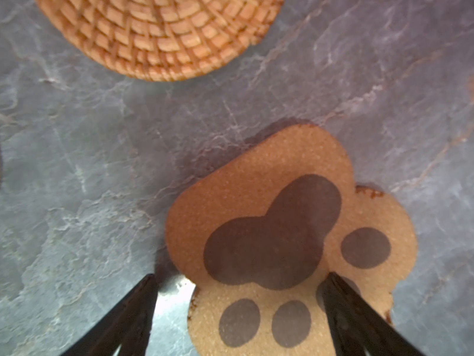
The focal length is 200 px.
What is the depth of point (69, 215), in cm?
9.0
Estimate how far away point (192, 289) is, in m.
0.100
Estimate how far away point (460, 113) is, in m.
0.095
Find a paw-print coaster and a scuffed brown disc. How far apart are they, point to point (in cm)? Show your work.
Paw-print coaster: at (277, 221), depth ≈ 9.1 cm
Scuffed brown disc: at (155, 40), depth ≈ 7.8 cm
Gap across the image ≈ 8.6 cm
Depth gap = 9.1 - 7.8 = 1.3 cm
Total distance = sqrt(gap across the image^2 + depth gap^2) = sqrt(8.6^2 + 1.3^2) = 8.7 cm
